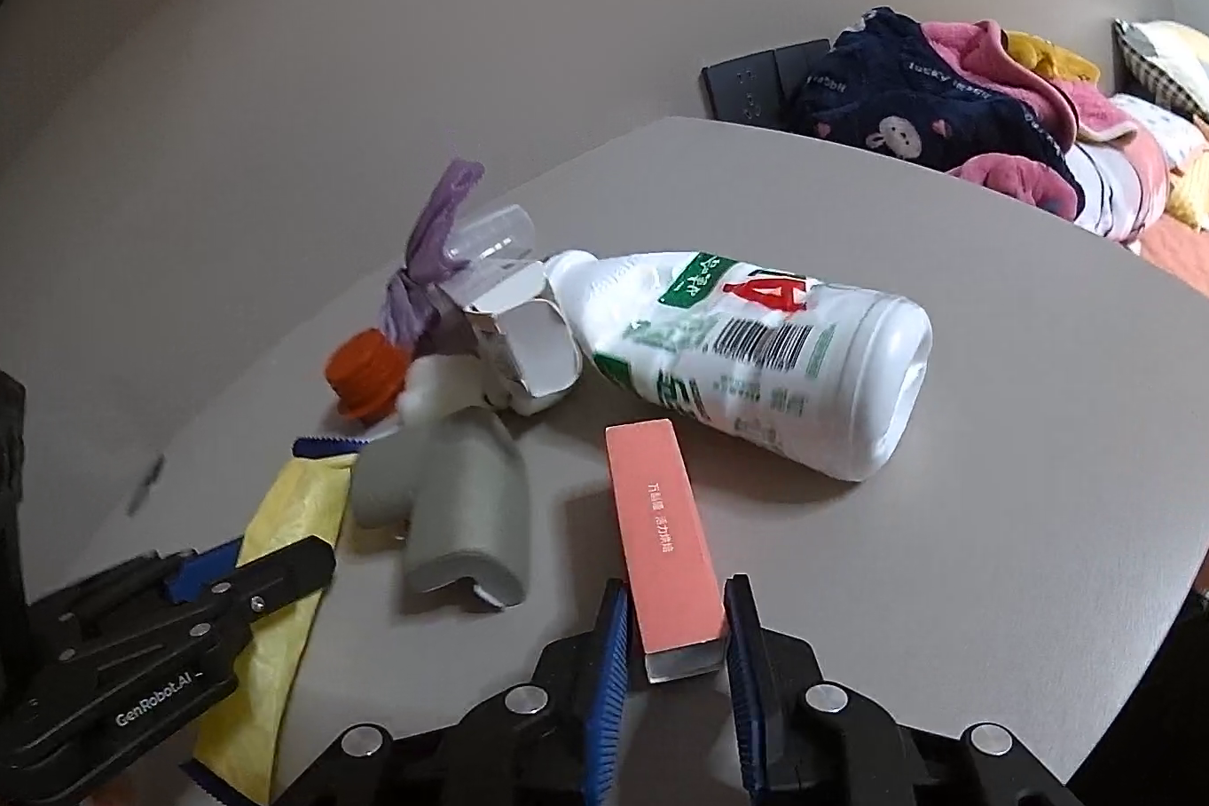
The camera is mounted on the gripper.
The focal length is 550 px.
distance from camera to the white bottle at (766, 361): 0.136 m.
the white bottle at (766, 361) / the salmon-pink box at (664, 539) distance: 0.052 m.
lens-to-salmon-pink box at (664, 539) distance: 0.123 m.
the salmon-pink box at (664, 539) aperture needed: 0.019 m.
